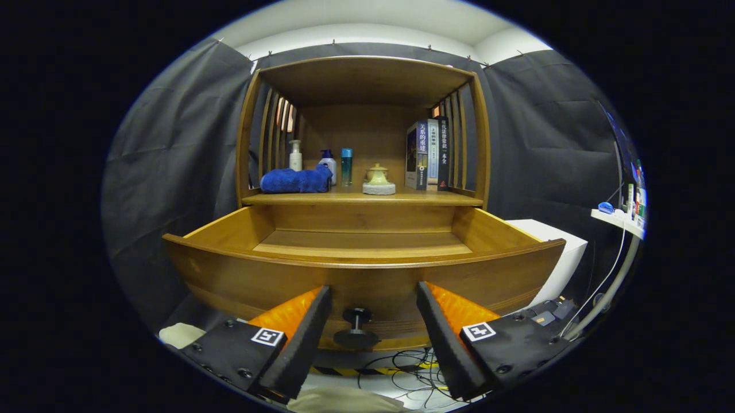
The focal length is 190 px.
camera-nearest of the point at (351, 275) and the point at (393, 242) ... The point at (351, 275)
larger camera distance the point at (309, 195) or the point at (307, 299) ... The point at (309, 195)
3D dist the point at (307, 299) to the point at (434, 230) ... 43.0 centimetres
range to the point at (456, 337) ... 6.5 centimetres
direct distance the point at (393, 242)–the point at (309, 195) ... 22.4 centimetres
